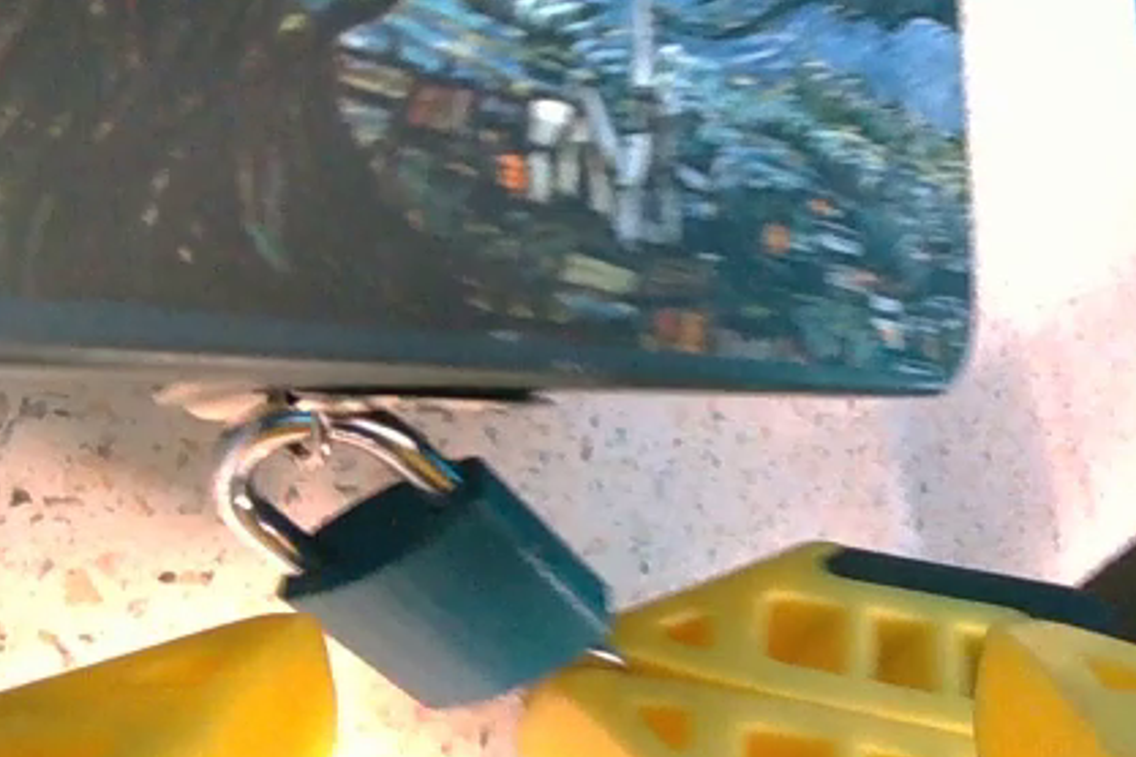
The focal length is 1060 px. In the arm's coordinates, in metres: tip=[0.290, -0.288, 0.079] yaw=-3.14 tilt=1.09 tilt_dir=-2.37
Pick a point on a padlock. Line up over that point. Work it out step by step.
Padlock: at (434, 578)
Where the gripper would land: (461, 648)
Offset right in the image ≈ -0.007 m
Offset up in the image ≈ 0.008 m
Image right, in the arm's axes = (cos(yaw), sin(yaw)) = (cos(-3.14), sin(-3.14)) = (-1.000, -0.002)
Image up, in the arm's axes = (-sin(yaw), cos(yaw)) = (0.002, -1.000)
Move = offset right * image right + offset up * image up = -0.007 * (-1.000, -0.002) + 0.008 * (0.002, -1.000) = (0.007, -0.008) m
New position = tip + move = (0.290, -0.288) + (0.007, -0.008) = (0.297, -0.296) m
Length of the move = sqrt(0.007^2 + (-0.008)^2) = 0.011 m
Lined up to begin with (within 0.02 m)? 0.011 < 0.02, so yes
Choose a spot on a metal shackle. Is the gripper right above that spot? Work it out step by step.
Metal shackle: at (385, 437)
Where the gripper would land: (461, 648)
Offset right in the image ≈ -0.012 m
Offset up in the image ≈ 0.021 m
Image right, in the arm's axes = (cos(yaw), sin(yaw)) = (cos(-3.14), sin(-3.14)) = (-1.000, -0.002)
Image up, in the arm's axes = (-sin(yaw), cos(yaw)) = (0.002, -1.000)
Move = offset right * image right + offset up * image up = -0.012 * (-1.000, -0.002) + 0.021 * (0.002, -1.000) = (0.012, -0.021) m
New position = tip + move = (0.290, -0.288) + (0.012, -0.021) = (0.302, -0.309) m
Length of the move = sqrt(0.012^2 + (-0.021)^2) = 0.024 m
Lined up (within 0.02 m)? 0.024 >= 0.02, so no
